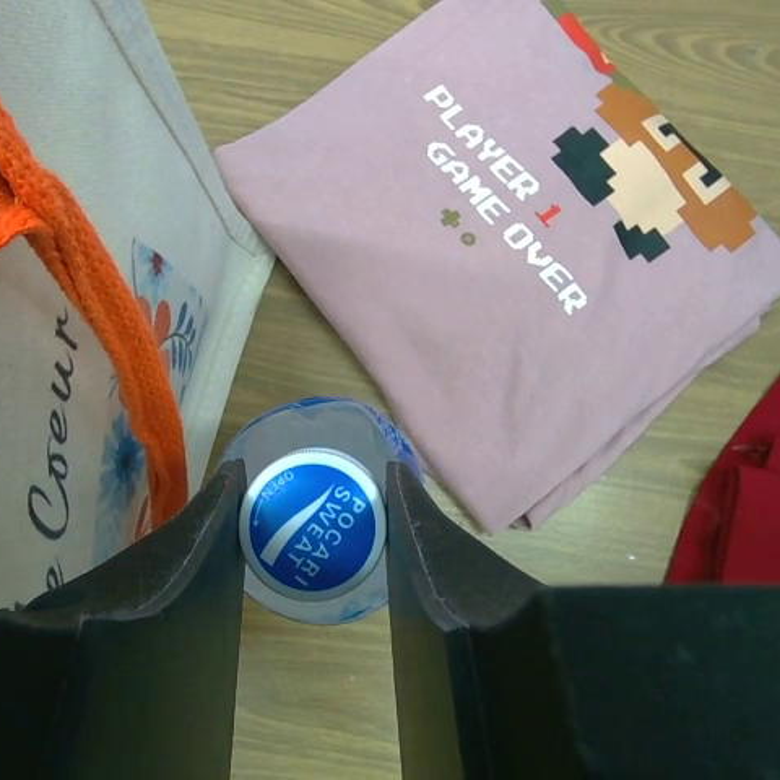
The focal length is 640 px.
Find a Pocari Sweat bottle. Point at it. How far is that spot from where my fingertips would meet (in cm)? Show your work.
Where the fingertips would meet: pixel (317, 478), depth ≈ 14.9 cm
Pocari Sweat bottle: pixel (316, 454), depth ≈ 12.8 cm
Forward = object depth − fingertip depth = 12.8 − 14.9 = -2.1 cm
Right of the fingertips ≈ 0.0 cm
Down from the fingertips ≈ -0.8 cm
Straight-line distance = √(forward² + right² + down²) = √((-2.1)² + 0.0² + (-0.8)²) = 2.2 cm
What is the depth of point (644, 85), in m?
0.36
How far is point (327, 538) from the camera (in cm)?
12.5
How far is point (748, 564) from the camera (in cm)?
30.1
